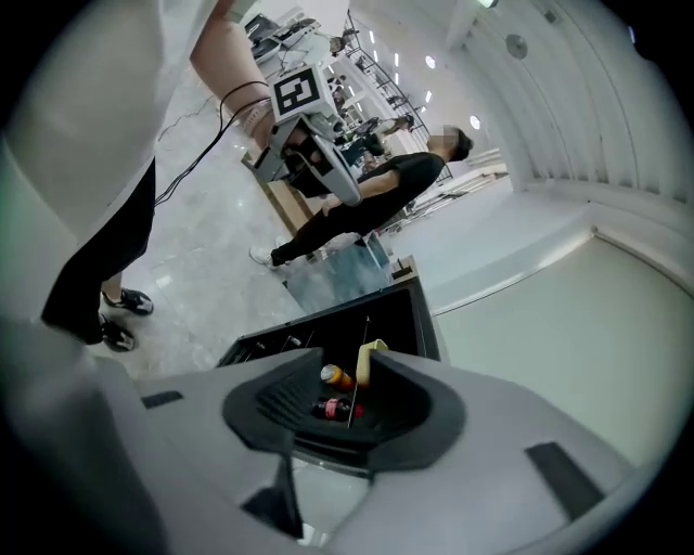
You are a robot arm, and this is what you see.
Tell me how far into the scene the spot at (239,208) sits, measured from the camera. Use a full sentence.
The estimated depth of the spot at (239,208) from the camera is 1.218 m.
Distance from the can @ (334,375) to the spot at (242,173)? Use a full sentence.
Going straight from the spot at (242,173) to the can @ (334,375) covers 1.904 m.
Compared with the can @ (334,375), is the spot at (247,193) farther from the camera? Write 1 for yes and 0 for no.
1
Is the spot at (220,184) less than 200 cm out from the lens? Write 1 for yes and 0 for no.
1
